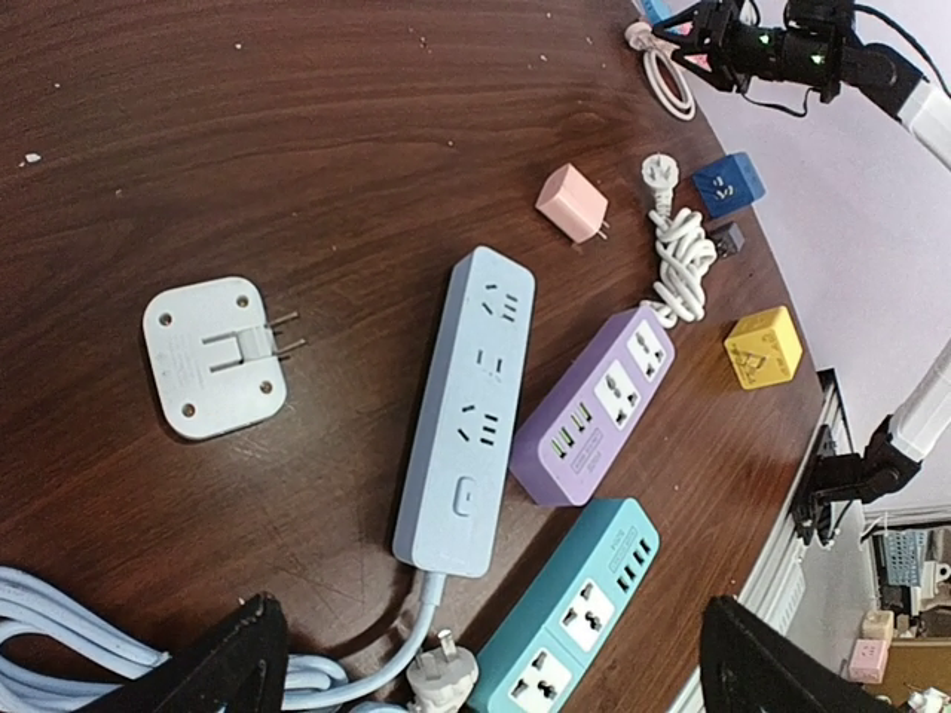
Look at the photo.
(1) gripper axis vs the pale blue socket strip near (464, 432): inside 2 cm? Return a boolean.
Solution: False
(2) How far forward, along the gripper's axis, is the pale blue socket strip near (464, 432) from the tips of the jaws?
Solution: 14.5 cm.
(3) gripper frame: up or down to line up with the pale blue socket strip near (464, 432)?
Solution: Down.
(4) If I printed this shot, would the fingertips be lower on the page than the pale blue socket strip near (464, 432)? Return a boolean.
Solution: True.
